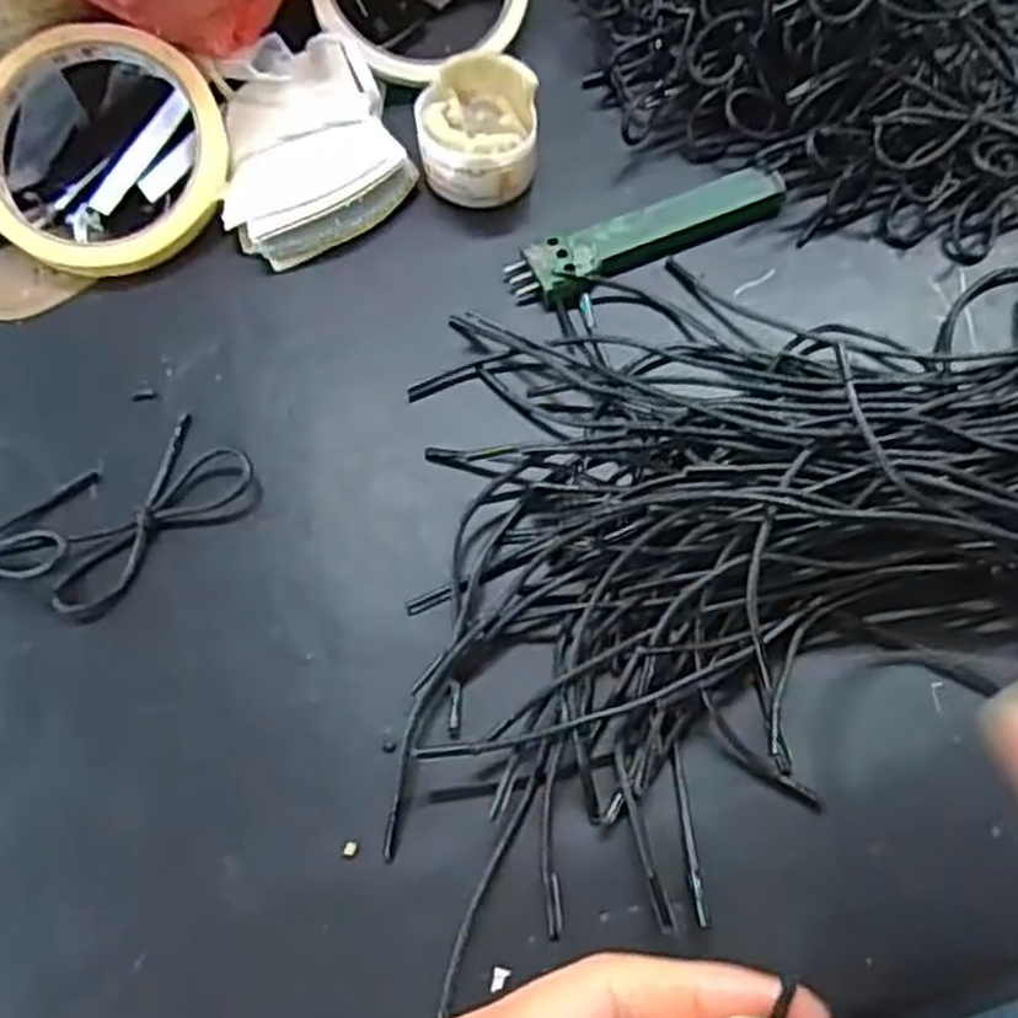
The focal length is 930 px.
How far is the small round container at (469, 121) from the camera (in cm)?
34.9
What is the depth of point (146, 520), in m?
0.30
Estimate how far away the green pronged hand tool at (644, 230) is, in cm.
34.7
